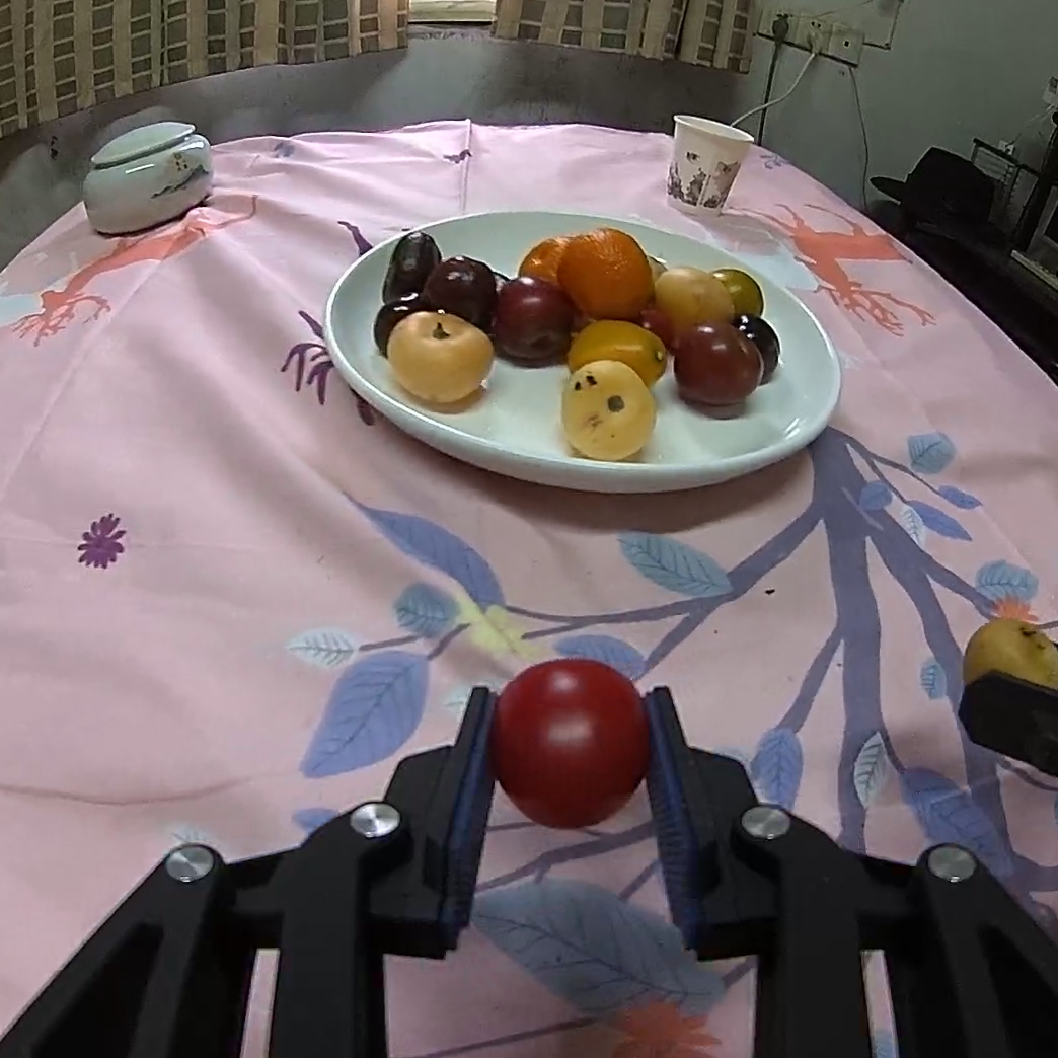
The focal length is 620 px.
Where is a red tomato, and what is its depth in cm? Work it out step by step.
Location: (571, 756)
Edge pixels: (490, 744), (649, 744)
Span in pixels = 649 - 490 = 159 px
Real span ≈ 2.8 cm
Depth = focal length · real span / span in pixels = 620 · 2.8 / 159 = 10.9 cm
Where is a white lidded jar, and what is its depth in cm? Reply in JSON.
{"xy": [148, 176], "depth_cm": 38.7}
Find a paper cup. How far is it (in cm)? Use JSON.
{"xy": [707, 163], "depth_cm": 45.0}
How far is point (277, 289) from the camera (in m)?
0.324
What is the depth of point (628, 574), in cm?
22.4
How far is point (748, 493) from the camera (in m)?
0.259
